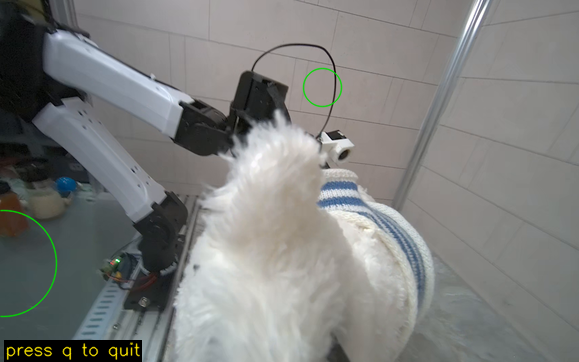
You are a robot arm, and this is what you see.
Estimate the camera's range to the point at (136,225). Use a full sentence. The range from the camera to the point at (136,225) is 38.1 cm.
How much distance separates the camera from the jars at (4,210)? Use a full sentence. In this image, the depth of the jars at (4,210) is roughly 43.1 cm.
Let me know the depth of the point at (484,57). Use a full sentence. Relative to the camera, the point at (484,57) sits at a depth of 67.7 cm.
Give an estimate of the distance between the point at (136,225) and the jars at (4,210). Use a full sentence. The real-world distance between the point at (136,225) and the jars at (4,210) is approximately 32.4 cm.
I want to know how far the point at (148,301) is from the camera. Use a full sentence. Along the camera's viewing axis, the point at (148,301) is 38.6 cm out.
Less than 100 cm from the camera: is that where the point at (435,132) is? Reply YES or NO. YES
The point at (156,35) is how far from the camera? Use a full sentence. From the lens, the point at (156,35) is about 58.9 cm away.
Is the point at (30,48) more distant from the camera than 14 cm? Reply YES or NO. YES
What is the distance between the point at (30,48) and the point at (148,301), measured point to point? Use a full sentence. Taking depth into account, the point at (30,48) and the point at (148,301) are 37.5 cm apart.
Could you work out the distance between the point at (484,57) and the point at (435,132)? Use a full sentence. Between the point at (484,57) and the point at (435,132), the distance is 20.7 cm.
